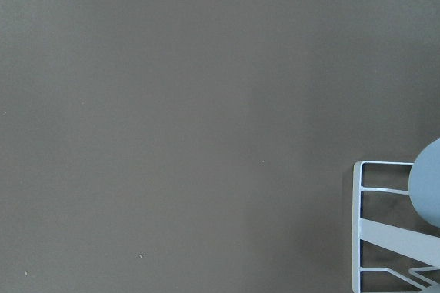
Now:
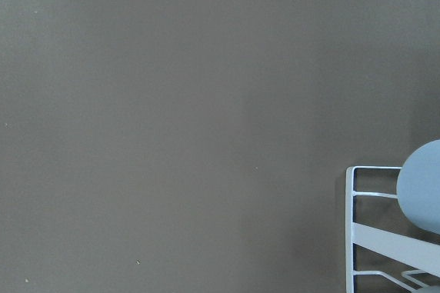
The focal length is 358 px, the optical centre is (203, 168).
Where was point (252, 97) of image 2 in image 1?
[259, 88]
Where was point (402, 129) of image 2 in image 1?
[412, 124]
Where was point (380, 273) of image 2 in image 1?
[387, 270]
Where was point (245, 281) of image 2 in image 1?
[250, 276]
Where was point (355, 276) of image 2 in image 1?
[361, 273]
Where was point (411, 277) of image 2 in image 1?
[420, 274]
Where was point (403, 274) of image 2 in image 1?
[411, 271]
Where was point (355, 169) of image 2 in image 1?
[363, 164]
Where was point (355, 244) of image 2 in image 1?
[361, 240]
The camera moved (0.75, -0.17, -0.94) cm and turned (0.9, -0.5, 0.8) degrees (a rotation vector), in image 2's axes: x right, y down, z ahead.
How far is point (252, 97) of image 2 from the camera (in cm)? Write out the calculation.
Same point in image 1: (259, 88)
Lens distortion: small
Corrected for the turn = (259, 88) rotated by (-0.9, 0.5, -0.8) degrees = (261, 93)
Disparity in x = 261 − 252 = 9 px, too small to triangulate
Estimated depth ≈ 36.6 cm
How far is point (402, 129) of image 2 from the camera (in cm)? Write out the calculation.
Same point in image 1: (412, 124)
Lens distortion: small
Corrected for the turn = (412, 124) rotated by (-0.9, 0.5, -0.8) degrees = (415, 127)
Disparity in x = 415 − 402 = 13 px
Pixels from centre = 415 − 203 = 212 px
Depth = (focal length × move right − pixels from centre × move ahead) ÷ disparity = (358 × 0.75 − 212 × (-0.94)) ÷ 13 = (268.5 − (-199.28)) ÷ 13 = 467.78 ÷ 13 = 36.0 cm
